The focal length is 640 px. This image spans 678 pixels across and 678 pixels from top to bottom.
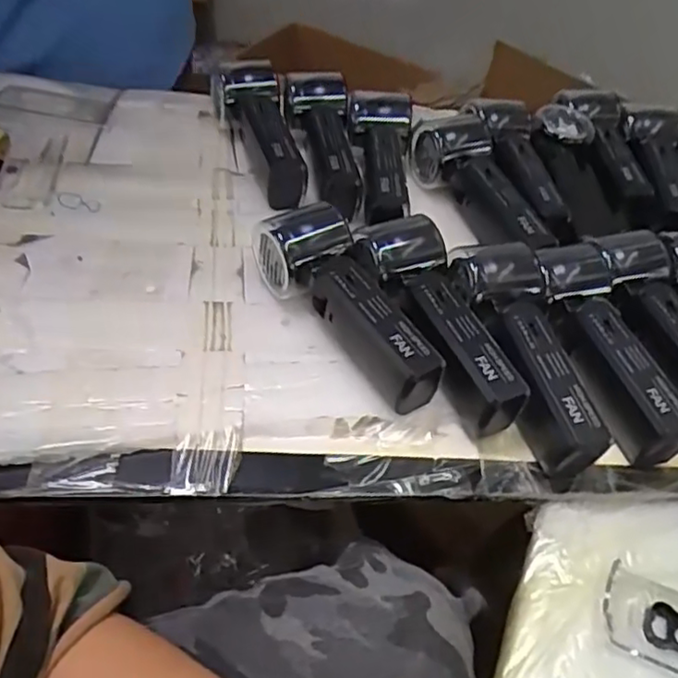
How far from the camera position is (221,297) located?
44.5 centimetres

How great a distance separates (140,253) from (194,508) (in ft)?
1.607

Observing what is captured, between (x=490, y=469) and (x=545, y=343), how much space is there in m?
0.086

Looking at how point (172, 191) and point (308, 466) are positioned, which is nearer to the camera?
point (308, 466)

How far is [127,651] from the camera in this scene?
305 millimetres

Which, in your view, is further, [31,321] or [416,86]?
[416,86]

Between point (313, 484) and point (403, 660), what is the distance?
0.334ft

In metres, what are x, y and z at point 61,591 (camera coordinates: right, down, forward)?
(-0.135, 0.123, 0.311)

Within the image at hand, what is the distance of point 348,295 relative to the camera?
1.329ft

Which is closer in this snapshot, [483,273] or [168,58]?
[483,273]

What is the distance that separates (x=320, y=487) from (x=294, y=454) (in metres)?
0.028

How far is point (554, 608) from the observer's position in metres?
0.345

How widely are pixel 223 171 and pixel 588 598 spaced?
416 millimetres

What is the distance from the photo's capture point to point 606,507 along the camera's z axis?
0.384 meters

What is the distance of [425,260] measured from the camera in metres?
0.444

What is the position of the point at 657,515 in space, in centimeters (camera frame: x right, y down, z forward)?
(19.1, 10.6, 38.4)

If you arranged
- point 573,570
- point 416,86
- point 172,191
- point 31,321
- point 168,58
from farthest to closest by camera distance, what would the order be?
1. point 416,86
2. point 168,58
3. point 172,191
4. point 31,321
5. point 573,570

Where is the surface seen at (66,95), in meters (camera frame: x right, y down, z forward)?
(-0.246, -0.220, 0.578)

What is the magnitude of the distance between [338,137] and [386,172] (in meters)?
0.105

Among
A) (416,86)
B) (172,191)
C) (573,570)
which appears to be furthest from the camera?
(416,86)

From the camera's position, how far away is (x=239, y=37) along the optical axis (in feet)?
6.301

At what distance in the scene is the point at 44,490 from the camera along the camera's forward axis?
34.8 centimetres

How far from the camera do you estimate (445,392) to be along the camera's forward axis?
0.417 metres
